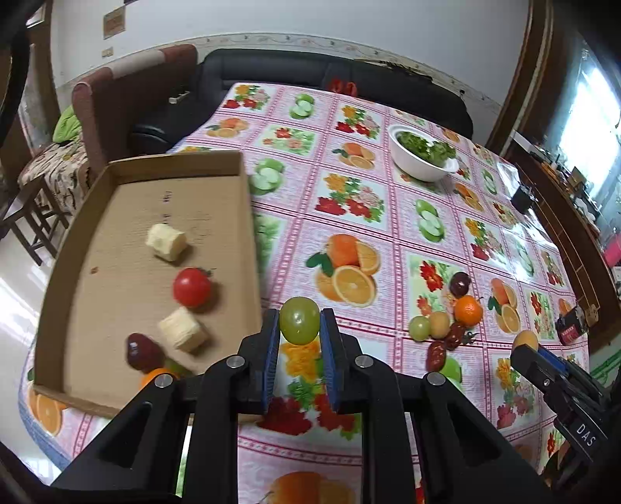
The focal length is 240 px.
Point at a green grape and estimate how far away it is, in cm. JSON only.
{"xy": [298, 312], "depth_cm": 11.8}
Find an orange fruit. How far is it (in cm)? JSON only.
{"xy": [354, 287], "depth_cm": 23.3}
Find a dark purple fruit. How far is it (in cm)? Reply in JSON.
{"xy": [145, 356], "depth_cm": 13.9}
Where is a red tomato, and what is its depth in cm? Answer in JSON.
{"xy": [193, 284], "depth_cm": 17.5}
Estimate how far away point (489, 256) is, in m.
0.293
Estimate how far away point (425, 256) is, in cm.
27.3
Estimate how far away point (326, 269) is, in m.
0.243
